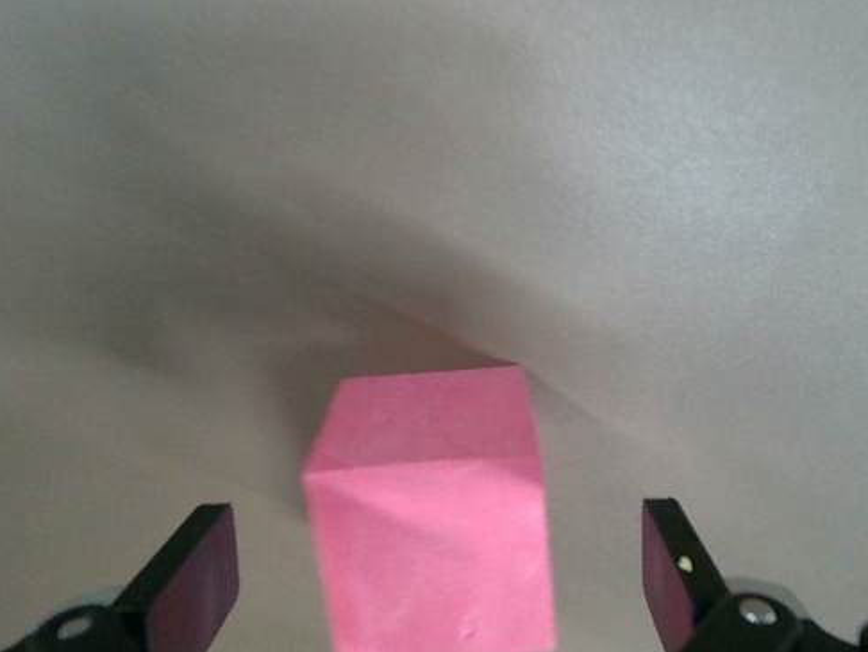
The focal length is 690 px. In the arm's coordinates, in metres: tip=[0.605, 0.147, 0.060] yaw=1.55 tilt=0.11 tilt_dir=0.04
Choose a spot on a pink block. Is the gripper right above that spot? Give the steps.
Pink block: at (424, 483)
Spot straight below the gripper: (442, 487)
Error right in the image ≈ -0.005 m
Error up in the image ≈ 0.001 m
Image right, in the arm's axes = (cos(yaw), sin(yaw)) = (cos(1.55), sin(1.55)) = (0.021, 1.000)
Image up, in the arm's axes = (-sin(yaw), cos(yaw)) = (-1.000, 0.021)
Move = error right × image right + error up × image up = -0.005 × (0.021, 1.000) + 0.001 × (-1.000, 0.021) = (-0.001, -0.005) m
New position = tip + move = (0.605, 0.147) + (-0.001, -0.005) = (0.604, 0.142) m
Distance to move = √((-0.001)² + (-0.005)²) = 0.005 m
Lined up (within 0.02 m)? 0.005 < 0.02, so yes
